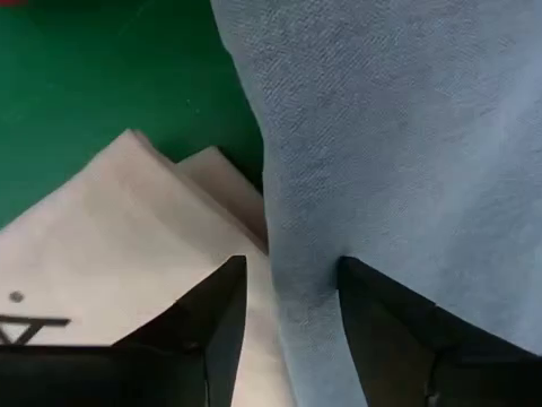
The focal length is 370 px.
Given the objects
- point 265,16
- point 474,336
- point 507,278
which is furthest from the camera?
point 507,278

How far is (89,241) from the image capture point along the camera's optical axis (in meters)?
0.11

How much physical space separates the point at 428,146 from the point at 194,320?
96 millimetres

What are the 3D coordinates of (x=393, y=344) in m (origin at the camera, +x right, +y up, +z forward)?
(0.023, -0.027, 0.070)

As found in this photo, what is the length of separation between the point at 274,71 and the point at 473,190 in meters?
0.08

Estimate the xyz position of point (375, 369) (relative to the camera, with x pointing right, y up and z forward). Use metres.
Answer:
(0.022, -0.035, 0.079)

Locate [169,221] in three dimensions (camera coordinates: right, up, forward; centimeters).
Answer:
(-3.1, -0.5, 11.1)

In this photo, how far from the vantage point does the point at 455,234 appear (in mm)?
135

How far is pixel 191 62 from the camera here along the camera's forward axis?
128 mm

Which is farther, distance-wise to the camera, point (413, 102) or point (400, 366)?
point (413, 102)

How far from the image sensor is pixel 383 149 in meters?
0.12

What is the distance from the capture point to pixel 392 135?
0.12 metres

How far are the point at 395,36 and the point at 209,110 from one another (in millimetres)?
64

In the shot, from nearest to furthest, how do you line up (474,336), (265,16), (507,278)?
(474,336), (265,16), (507,278)

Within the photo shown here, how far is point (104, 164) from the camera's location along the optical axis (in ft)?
0.35

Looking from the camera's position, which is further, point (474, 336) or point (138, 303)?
point (138, 303)

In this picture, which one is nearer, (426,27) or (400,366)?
(400,366)

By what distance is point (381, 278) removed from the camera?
0.09 m

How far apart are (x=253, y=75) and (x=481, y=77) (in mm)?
75

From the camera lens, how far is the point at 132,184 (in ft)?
0.35

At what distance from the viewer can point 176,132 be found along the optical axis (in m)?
0.13

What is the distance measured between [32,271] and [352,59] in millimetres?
117

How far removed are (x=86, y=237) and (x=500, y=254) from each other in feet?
0.48
